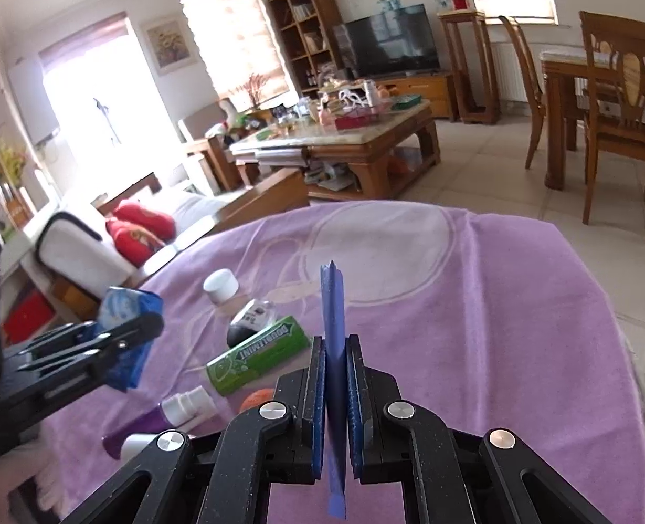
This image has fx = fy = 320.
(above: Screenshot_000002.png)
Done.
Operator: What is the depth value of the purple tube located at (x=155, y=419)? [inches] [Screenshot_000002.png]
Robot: 8.3
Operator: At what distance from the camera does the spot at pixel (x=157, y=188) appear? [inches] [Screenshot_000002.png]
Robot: 106.0
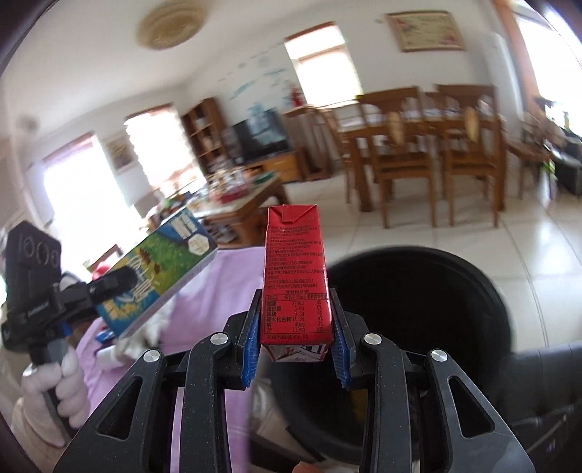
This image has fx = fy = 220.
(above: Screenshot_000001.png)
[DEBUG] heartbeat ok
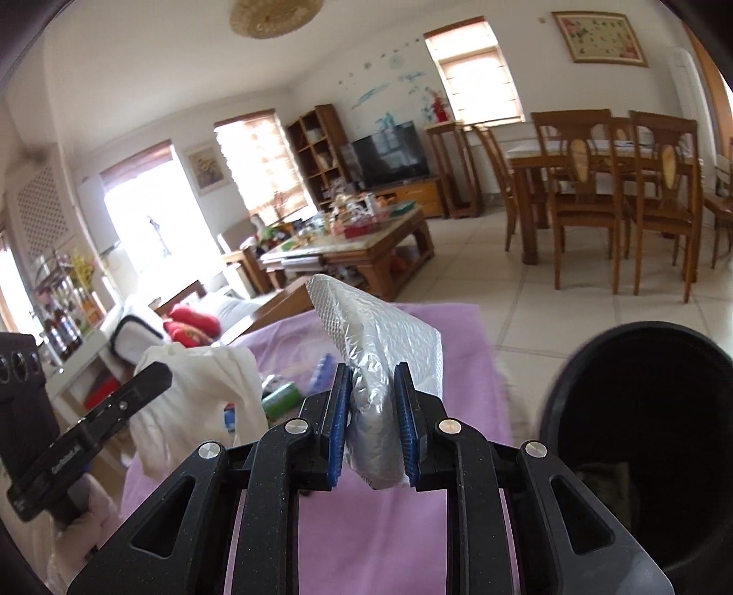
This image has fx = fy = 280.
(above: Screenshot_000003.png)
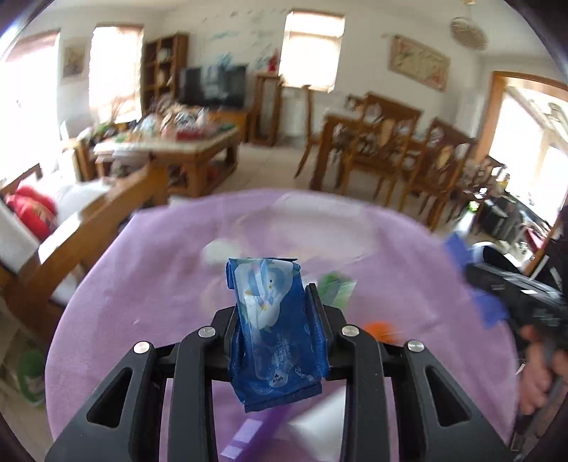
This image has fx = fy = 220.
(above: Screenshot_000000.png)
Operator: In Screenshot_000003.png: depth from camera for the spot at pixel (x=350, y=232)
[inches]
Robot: 80.0
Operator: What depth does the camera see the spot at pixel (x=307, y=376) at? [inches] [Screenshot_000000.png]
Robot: 3.3
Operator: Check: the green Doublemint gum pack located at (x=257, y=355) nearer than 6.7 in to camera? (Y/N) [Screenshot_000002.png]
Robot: N.
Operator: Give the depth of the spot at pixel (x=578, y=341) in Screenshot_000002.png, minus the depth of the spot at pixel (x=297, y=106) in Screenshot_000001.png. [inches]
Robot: -105.3
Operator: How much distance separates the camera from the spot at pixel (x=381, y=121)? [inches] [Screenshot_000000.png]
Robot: 50.6
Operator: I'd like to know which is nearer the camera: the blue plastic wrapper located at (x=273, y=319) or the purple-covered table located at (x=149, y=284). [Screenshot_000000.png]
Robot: blue plastic wrapper
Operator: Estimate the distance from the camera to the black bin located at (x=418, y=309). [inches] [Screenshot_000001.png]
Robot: 11.3
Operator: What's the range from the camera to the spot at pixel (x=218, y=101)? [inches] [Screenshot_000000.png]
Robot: 113.7
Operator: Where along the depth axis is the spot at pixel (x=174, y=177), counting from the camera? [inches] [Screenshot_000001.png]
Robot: 150.7
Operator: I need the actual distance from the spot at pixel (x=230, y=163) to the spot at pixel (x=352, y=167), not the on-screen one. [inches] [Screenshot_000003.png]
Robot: 70.9
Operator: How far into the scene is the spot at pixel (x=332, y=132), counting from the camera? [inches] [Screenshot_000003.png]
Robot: 142.8
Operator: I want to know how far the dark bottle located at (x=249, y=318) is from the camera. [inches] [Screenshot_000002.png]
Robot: 10.7
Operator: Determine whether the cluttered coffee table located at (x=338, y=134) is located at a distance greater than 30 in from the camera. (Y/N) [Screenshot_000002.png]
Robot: Y.
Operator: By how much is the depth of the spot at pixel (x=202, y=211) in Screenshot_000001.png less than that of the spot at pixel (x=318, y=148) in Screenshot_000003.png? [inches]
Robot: 67.3
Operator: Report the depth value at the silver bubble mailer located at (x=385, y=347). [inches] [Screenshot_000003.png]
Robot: 4.5
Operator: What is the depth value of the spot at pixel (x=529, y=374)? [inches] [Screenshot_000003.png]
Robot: 42.5
